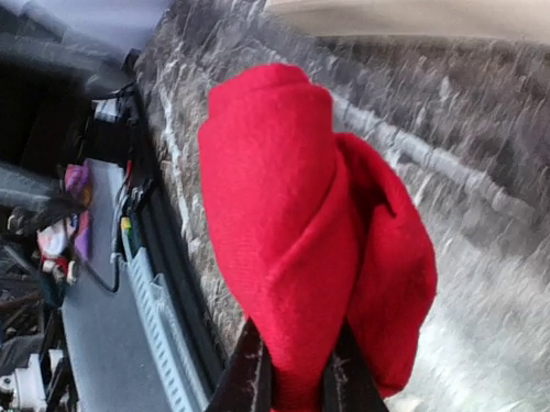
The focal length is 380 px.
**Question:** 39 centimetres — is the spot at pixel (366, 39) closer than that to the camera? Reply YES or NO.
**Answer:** YES

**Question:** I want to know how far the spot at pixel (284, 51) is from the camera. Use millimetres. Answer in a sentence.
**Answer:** The spot at pixel (284, 51) is at a depth of 296 millimetres.

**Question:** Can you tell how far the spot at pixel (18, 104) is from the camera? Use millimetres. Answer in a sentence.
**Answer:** From where the picture was taken, the spot at pixel (18, 104) is about 138 millimetres away.

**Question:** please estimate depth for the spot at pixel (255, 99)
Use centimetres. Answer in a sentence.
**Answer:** The distance between the lens and the spot at pixel (255, 99) is 6.8 centimetres.

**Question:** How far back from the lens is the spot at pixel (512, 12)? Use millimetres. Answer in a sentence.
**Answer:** The spot at pixel (512, 12) sits 136 millimetres from the camera.

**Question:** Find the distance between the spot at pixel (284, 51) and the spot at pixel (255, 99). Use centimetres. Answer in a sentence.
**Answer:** The segment joining the spot at pixel (284, 51) and the spot at pixel (255, 99) has a length of 25.3 centimetres.

